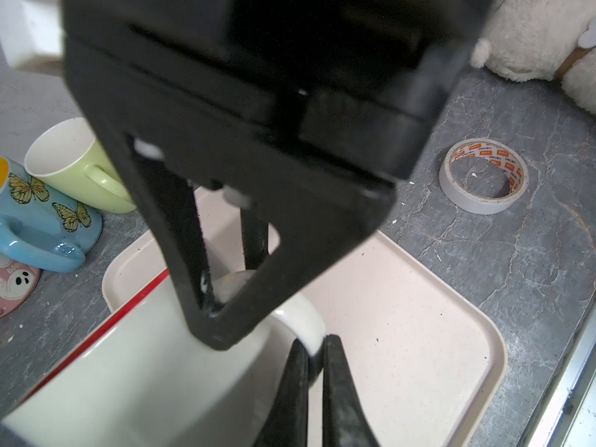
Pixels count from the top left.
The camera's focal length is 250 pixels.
| pixel x=78, y=185 camera depth | 30.7 centimetres |
| more remote of pixel x=327, y=422 and pixel x=551, y=80 | pixel x=551, y=80 |
| farther object (pixel x=533, y=37 | pixel x=556, y=379) | pixel x=533, y=37 |
| d(pixel x=556, y=379, pixel x=551, y=80) | 37.0 centimetres |
